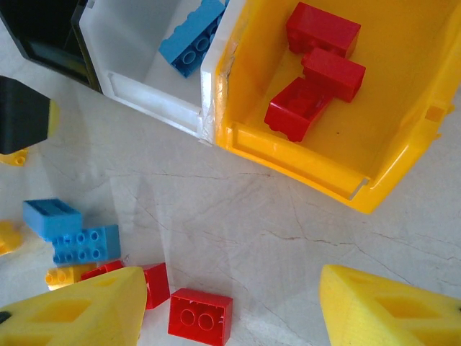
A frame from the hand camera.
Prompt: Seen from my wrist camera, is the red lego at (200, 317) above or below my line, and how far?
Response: 12.6 cm down

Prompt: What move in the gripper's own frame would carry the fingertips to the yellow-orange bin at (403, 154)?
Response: 8.7 cm to the right, 1.9 cm up, 6.4 cm forward

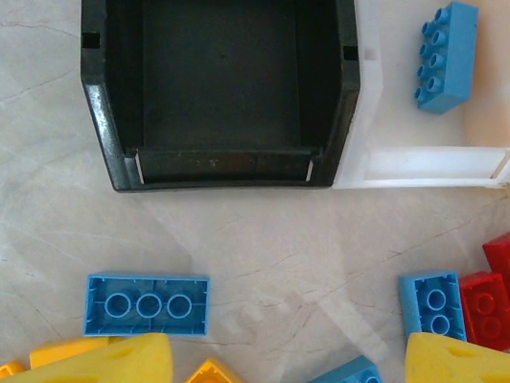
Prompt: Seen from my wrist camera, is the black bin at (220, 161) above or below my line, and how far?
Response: 0.8 cm up

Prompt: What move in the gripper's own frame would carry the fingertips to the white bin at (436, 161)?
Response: 8.9 cm to the right, 0.1 cm up, 14.4 cm forward

